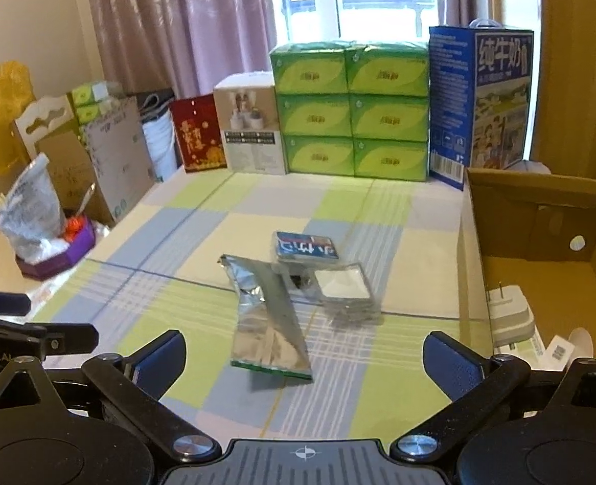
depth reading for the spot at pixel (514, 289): 31.9 cm.
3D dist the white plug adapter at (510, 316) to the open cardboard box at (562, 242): 22.0 cm.
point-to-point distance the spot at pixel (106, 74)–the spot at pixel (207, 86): 65.0 cm.
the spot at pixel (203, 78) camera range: 160.4 cm.
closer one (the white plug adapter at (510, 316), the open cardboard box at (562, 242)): The white plug adapter.
